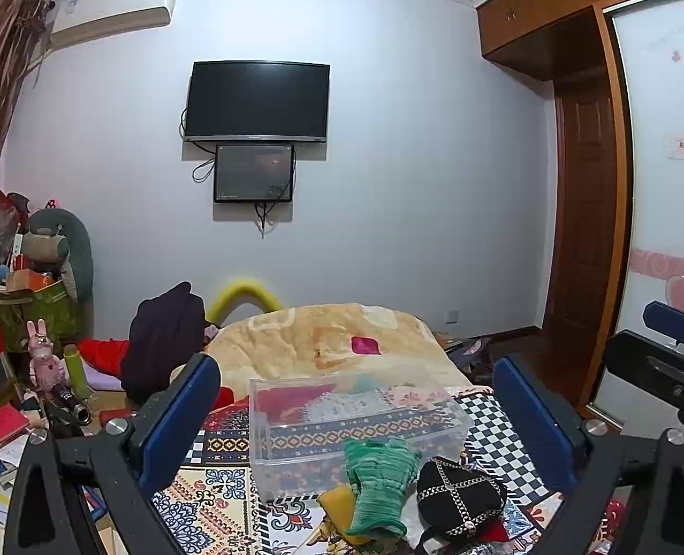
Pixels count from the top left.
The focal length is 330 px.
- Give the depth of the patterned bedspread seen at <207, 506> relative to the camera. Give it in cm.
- approximately 28.5 centimetres
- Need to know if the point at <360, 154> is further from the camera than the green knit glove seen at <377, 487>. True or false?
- true
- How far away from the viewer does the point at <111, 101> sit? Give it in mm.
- approximately 1275 millimetres
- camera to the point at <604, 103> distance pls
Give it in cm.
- approximately 142.4 centimetres
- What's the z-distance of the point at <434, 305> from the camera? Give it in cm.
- approximately 201.9 centimetres
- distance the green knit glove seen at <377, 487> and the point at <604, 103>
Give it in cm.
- approximately 245.9 centimetres
